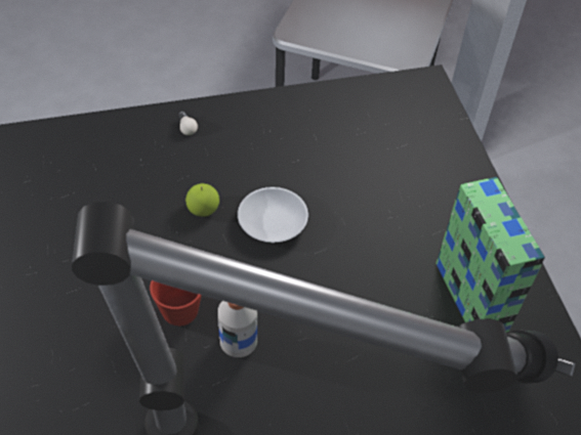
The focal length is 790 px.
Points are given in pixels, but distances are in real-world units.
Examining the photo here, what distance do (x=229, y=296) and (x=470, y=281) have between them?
1.893 feet

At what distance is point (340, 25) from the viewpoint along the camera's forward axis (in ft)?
7.38

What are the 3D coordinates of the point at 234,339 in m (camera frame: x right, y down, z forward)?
(-0.090, 0.195, 1.256)

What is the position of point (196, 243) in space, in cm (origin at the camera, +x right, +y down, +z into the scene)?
(-17.3, 4.7, 144.5)

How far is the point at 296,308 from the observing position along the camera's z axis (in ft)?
2.84

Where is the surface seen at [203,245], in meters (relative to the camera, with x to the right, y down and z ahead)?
(-0.160, 0.051, 1.443)

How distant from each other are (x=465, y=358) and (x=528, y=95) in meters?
2.03

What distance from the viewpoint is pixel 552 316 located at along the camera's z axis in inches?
54.01

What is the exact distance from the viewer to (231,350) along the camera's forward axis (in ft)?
4.22

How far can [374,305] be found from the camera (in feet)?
2.95

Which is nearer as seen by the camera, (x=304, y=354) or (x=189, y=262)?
(x=189, y=262)

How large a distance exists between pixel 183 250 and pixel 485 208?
22.57 inches

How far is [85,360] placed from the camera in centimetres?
128.8

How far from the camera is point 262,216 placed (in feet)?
4.87

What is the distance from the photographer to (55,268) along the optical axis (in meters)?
1.40

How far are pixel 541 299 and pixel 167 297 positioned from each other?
64.9cm

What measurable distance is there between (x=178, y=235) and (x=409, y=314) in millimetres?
646

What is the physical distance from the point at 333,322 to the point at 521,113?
202.7 cm

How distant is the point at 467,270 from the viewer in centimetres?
130.6
